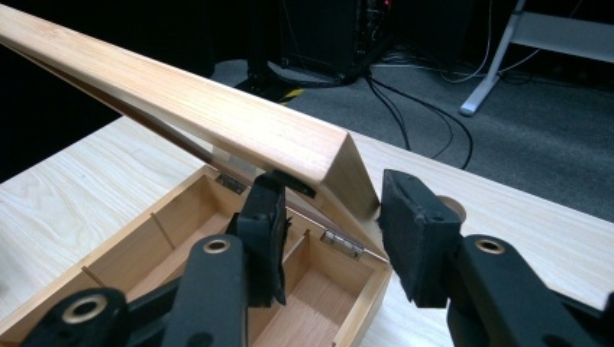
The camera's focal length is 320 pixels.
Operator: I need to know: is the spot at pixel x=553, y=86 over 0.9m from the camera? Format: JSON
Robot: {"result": true}
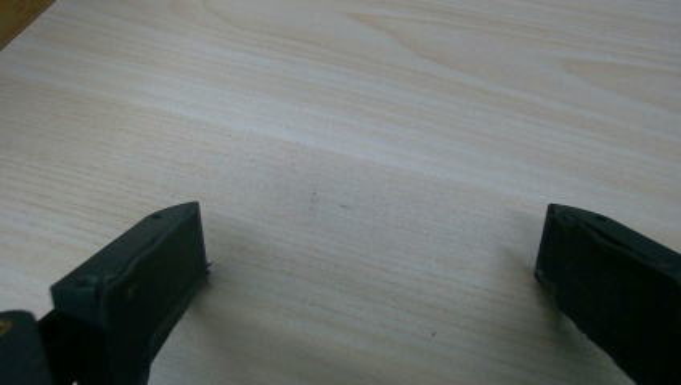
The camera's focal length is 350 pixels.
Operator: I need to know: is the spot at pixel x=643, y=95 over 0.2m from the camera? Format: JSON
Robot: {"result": false}
